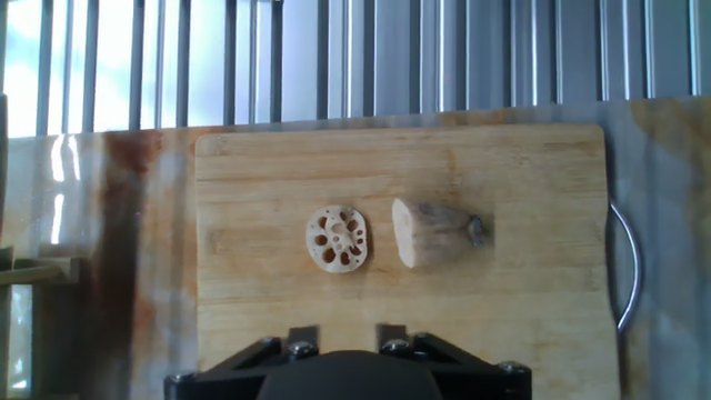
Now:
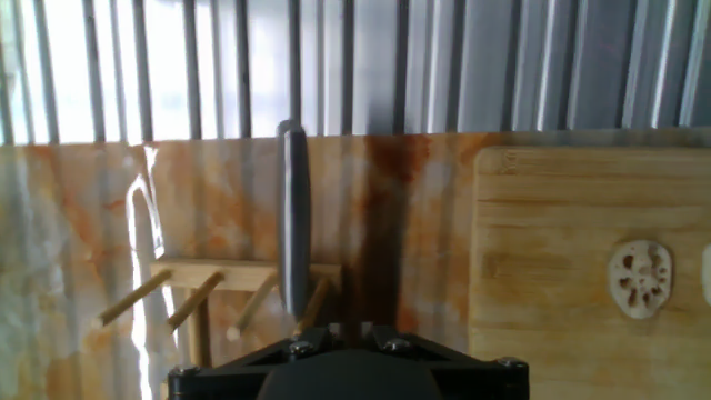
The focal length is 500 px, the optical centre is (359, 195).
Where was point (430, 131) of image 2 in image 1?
[163, 126]
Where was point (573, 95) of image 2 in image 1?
[280, 93]
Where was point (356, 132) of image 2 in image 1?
[96, 130]
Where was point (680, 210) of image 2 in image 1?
[368, 179]
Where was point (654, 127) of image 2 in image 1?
[349, 116]
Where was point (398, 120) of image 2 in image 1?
[135, 118]
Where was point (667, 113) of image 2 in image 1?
[358, 107]
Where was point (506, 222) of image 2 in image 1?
[223, 199]
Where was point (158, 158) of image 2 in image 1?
out of view
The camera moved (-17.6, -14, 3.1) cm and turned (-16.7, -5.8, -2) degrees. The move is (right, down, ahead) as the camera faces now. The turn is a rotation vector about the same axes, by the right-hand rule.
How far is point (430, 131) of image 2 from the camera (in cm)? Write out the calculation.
Match in image 1: (163, 126)
Lens distortion: small
With the camera's turn undone = (163, 126) rotated by (16.7, 5.8, 2) degrees = (210, -35)
Parallax in x = 210 - 430 = -220 px
Pixels from centre = 210 - 359 = -149 px
Depth = (focal length * move right - pixels from centre * move ahead) / parallax = (500 * (-17.6) - (-149) * 3.1) / (-220) = (-8800 - (-461.9)) / (-220) = -8338.1 / (-220) = 37.9 cm
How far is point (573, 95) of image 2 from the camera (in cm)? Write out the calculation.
Match in image 1: (280, 93)
Lens distortion: small
With the camera's turn undone = (280, 93) rotated by (16.7, 5.8, 2) degrees = (332, -74)
Parallax in x = 332 - 573 = -241 px
Pixels from centre = 332 - 359 = -27 px
Depth = (focal length * move right - pixels from centre * move ahead) / parallax = (500 * (-17.6) - (-27) * 3.1) / (-241) = (-8800 - (-83.7)) / (-241) = -8716.3 / (-241) = 36.2 cm
